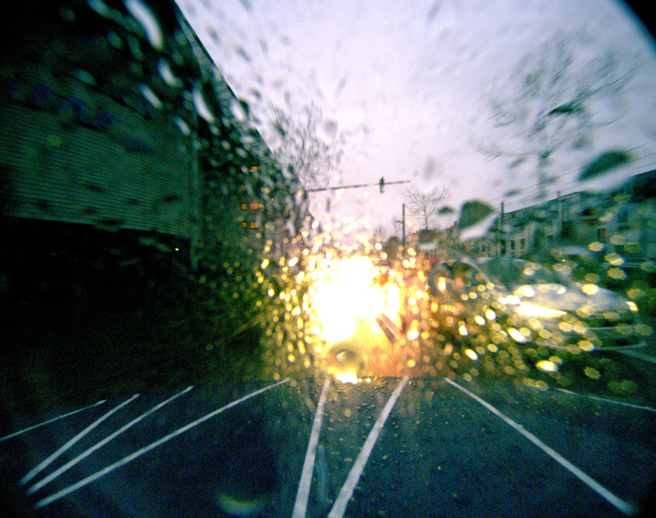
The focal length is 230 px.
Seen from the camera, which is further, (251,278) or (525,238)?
(525,238)

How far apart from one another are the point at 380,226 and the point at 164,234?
1515 inches

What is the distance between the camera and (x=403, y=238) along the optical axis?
2906 cm

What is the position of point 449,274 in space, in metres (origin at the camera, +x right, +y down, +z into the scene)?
(2.92, 0.31, 5.61)

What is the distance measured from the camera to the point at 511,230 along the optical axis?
2157 inches

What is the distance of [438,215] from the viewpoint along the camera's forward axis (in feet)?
75.8

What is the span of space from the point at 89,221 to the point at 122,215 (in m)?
1.79

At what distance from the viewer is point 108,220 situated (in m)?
14.9

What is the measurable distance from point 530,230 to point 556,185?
54924mm

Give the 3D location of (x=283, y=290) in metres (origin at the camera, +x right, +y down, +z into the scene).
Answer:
(-2.22, 1.43, 11.17)

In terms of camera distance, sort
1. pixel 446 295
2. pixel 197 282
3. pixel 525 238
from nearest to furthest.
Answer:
pixel 446 295
pixel 197 282
pixel 525 238

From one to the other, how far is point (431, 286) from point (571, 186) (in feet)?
19.4

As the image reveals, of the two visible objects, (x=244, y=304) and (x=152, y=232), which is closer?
(x=244, y=304)

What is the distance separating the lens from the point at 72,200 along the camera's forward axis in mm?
13381

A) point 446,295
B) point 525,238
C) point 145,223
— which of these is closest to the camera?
point 446,295

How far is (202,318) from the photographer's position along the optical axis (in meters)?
5.91

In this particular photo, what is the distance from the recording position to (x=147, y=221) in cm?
1714

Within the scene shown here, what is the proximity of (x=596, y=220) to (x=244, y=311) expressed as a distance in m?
11.1

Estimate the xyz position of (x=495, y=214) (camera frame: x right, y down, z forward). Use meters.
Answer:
(48.39, -13.72, 67.09)

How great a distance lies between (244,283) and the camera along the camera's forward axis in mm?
15650

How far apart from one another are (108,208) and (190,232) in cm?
711

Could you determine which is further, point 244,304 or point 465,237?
point 465,237

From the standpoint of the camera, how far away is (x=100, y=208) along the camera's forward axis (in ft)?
47.5
